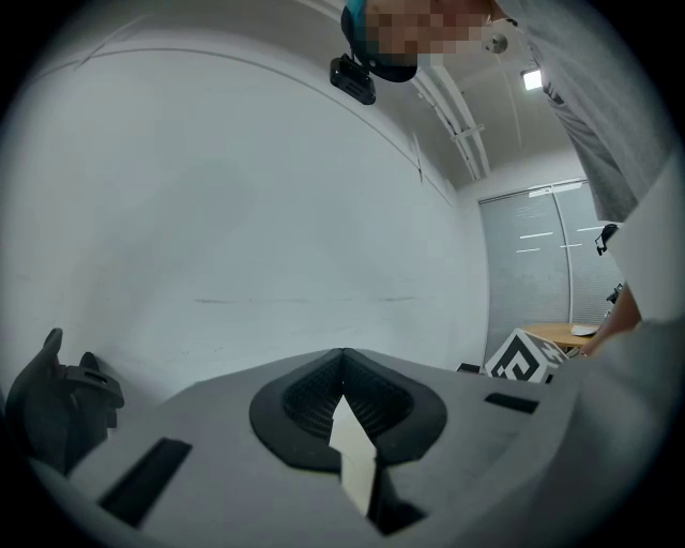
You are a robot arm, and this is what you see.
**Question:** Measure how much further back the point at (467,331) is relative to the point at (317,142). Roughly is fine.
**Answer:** 44 inches.

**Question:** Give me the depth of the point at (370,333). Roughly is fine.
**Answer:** 28 inches.

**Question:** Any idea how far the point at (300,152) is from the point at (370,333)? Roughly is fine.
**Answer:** 33 inches.

